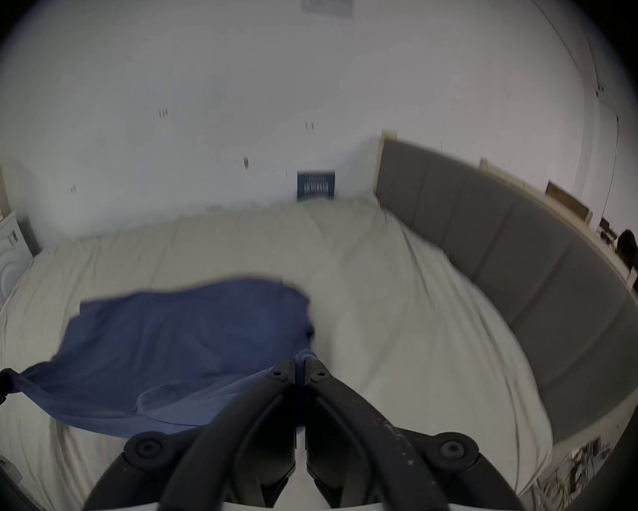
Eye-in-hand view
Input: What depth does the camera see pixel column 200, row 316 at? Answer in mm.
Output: 361 millimeters
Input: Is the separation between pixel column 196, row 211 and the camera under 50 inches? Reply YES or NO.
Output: YES
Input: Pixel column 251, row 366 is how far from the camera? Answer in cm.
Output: 29.1 centimeters
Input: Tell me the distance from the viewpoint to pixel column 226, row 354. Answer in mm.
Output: 306 millimeters
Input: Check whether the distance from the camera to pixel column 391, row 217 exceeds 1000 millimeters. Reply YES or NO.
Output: NO
